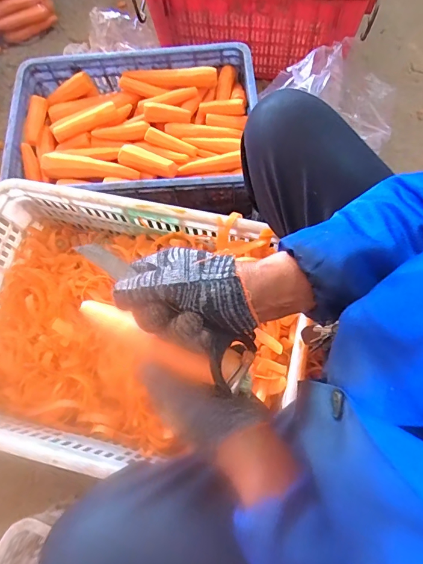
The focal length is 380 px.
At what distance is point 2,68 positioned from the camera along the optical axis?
1259 mm

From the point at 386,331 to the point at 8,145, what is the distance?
0.835m

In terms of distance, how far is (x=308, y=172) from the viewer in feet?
1.571

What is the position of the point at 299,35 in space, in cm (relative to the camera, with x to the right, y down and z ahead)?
(23.5, -65.7, 96.9)

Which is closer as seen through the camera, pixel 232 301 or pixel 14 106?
pixel 232 301

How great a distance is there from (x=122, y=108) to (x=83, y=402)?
637 mm

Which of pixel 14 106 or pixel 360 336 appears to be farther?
pixel 14 106

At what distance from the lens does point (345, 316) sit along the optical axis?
1.053 ft

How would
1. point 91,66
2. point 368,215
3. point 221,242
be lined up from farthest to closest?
point 91,66, point 221,242, point 368,215

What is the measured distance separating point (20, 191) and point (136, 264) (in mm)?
467

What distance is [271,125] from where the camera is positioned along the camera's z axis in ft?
1.574

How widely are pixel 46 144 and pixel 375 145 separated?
0.812 meters

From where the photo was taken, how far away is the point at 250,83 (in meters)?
0.805

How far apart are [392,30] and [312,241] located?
124.7 cm

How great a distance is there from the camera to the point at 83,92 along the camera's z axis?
883 millimetres

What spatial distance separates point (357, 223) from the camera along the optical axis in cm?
36.3

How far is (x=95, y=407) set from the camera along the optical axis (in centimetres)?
71.7

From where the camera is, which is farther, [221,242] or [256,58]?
[256,58]

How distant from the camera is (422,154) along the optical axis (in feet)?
3.475

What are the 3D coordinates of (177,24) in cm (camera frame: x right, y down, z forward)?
(-9.0, -69.6, 98.9)

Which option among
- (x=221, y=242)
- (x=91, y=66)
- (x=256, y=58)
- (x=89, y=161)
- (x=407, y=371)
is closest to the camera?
(x=407, y=371)

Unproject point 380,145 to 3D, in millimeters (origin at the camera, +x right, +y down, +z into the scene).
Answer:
(441, -358, 965)

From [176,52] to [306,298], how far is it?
75.1 centimetres
